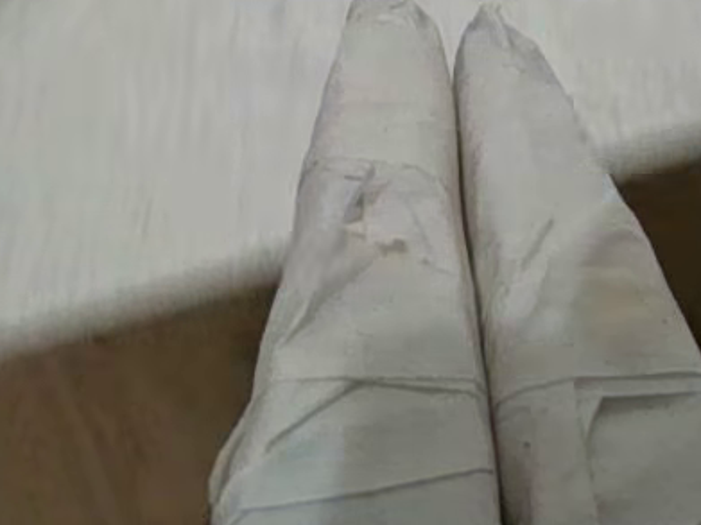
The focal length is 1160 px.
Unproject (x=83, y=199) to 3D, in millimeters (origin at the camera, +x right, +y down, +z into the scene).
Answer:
(-62, -15, 267)

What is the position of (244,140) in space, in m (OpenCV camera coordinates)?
(-0.023, -0.026, 0.247)

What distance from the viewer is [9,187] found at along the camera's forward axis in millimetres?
274

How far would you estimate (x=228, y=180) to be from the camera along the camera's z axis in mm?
251

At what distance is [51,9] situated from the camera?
0.256m

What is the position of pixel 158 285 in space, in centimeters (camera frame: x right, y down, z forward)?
(-4.4, 0.5, 26.5)

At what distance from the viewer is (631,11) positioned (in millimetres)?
209

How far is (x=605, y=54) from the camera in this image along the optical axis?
0.213 m

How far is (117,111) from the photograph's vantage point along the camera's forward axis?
0.844ft

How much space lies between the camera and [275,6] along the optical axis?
9.27 inches

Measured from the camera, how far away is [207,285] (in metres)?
0.262

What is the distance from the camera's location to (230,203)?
25.3 cm
